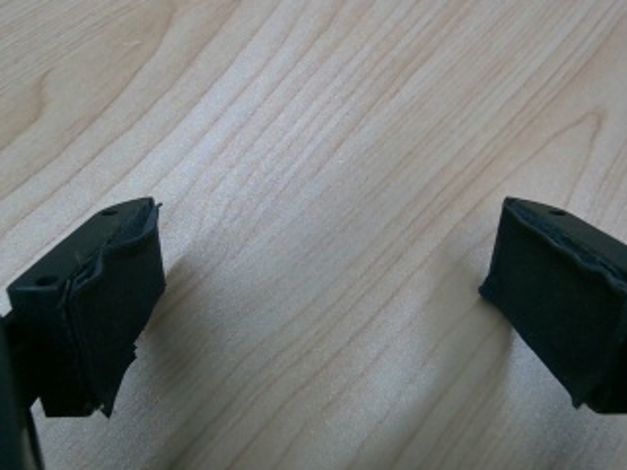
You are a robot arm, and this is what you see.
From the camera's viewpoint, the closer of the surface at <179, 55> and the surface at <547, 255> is the surface at <547, 255>.
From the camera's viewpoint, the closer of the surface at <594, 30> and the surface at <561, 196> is the surface at <561, 196>.
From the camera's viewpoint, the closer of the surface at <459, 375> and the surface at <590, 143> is the surface at <459, 375>.
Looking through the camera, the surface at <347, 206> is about 11 cm away.
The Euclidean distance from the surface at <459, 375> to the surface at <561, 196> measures 6 cm.
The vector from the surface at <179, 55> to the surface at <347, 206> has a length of 7 cm.
